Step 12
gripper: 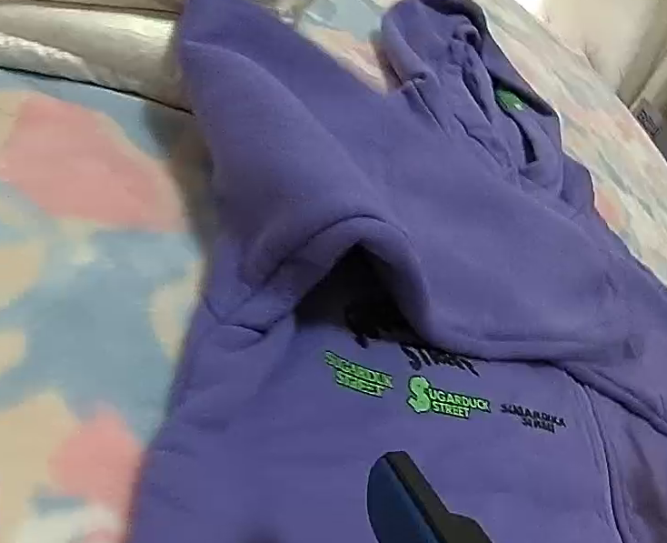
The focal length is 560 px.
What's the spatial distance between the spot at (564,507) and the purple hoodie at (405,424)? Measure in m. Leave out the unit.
0.096
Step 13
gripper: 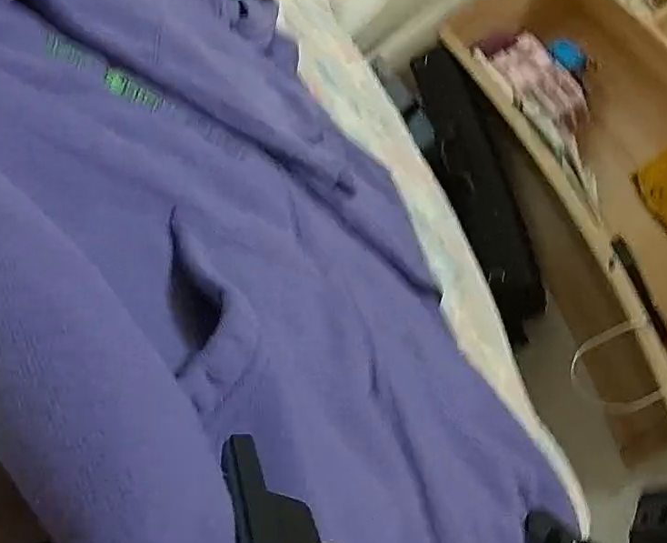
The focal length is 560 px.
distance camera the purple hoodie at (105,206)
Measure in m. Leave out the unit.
0.189
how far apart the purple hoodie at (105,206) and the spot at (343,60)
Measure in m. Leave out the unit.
0.871
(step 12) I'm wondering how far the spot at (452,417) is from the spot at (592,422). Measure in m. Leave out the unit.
0.117
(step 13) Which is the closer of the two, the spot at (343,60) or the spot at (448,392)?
spot at (448,392)
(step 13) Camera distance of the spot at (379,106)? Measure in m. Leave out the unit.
1.011
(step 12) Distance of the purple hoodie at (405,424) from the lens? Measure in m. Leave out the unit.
0.216
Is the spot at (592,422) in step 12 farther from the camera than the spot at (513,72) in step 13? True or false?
False.
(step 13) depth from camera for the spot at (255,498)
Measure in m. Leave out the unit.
0.090
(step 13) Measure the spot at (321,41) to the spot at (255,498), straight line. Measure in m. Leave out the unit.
0.942
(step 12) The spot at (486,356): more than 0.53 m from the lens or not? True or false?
False.
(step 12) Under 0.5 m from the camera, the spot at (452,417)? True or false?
True.
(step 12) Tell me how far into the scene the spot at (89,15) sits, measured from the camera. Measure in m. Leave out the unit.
0.261
